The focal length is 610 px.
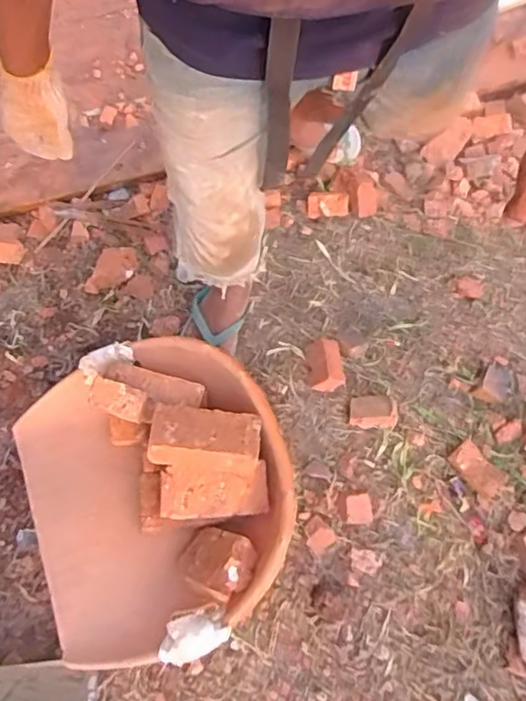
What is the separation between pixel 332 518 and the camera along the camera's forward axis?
98.1 cm

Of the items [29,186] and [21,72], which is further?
[29,186]

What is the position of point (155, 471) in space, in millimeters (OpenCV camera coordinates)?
(-160, 171, 919)

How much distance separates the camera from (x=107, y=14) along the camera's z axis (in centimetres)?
127.5

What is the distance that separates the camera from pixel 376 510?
3.250 feet

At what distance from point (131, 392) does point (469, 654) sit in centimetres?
59.5

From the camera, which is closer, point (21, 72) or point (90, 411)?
point (21, 72)

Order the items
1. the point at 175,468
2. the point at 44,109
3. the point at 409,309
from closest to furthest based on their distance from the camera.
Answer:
the point at 44,109 → the point at 175,468 → the point at 409,309

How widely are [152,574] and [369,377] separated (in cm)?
46.3

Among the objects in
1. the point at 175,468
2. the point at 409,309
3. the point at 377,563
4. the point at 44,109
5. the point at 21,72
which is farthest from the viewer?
the point at 409,309

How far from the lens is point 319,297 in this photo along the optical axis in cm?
115.5

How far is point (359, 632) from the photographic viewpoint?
93.1 cm

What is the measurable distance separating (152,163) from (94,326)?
1.180 feet

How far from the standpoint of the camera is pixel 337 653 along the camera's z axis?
0.923 metres

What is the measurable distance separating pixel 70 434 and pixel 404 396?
1.800 feet

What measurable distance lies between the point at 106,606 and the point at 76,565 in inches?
2.76

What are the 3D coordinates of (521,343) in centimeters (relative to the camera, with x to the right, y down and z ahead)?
(45.5, -2.0, 110.7)

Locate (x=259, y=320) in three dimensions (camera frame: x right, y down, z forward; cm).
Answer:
(-0.8, -6.2, 114.6)

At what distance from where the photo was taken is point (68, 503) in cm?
93.3

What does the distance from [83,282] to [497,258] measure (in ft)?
2.656

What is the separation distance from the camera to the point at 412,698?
0.915m

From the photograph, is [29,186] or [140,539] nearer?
[140,539]

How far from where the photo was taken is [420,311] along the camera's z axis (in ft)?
3.727
